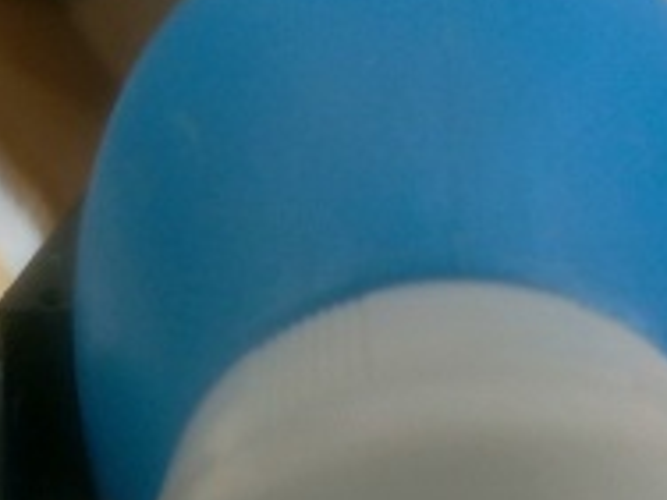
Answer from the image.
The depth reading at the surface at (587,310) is 2.9 inches.
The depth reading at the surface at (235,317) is 3.0 inches.
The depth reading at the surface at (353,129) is 3.1 inches.
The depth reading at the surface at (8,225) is 17.4 inches.
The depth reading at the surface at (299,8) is 3.3 inches.
